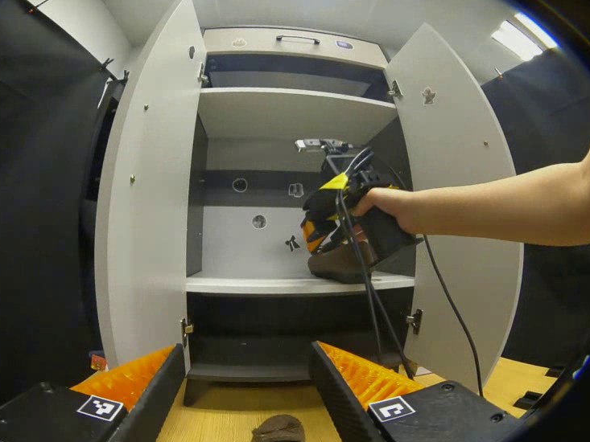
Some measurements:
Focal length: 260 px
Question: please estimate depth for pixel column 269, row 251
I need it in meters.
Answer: 0.757

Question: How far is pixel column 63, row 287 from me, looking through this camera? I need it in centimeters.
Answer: 57.2

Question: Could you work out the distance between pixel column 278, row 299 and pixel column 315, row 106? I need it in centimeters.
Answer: 59.2

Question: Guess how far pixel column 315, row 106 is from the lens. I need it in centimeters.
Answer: 59.0

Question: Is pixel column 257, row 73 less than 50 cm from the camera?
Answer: No

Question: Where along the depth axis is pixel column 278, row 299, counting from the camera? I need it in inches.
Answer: 27.0

